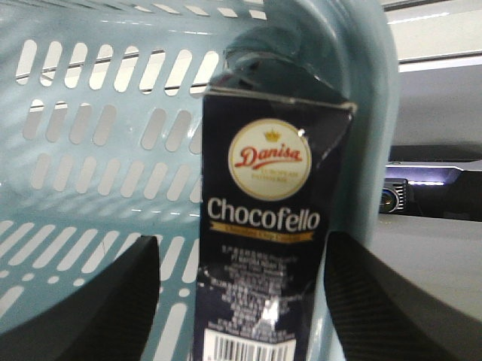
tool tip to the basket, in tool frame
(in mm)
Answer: Left 94 millimeters / up 37 millimeters / forward 164 millimeters.
